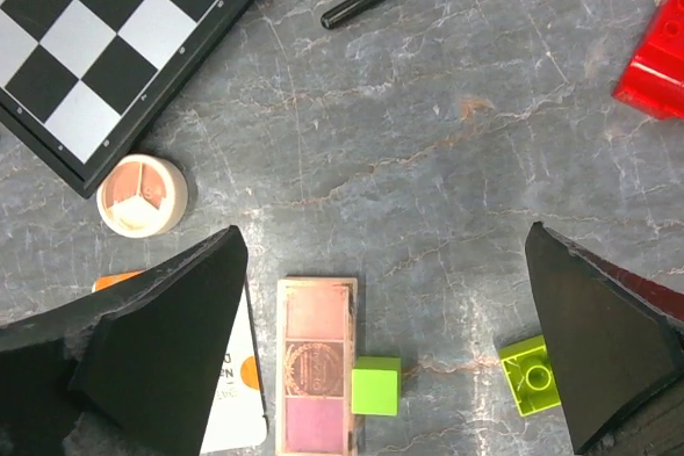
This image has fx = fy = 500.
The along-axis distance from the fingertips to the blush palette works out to 0.012 meters.
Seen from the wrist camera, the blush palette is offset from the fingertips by 0.041 meters to the left.
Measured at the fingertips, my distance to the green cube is 0.150 meters.
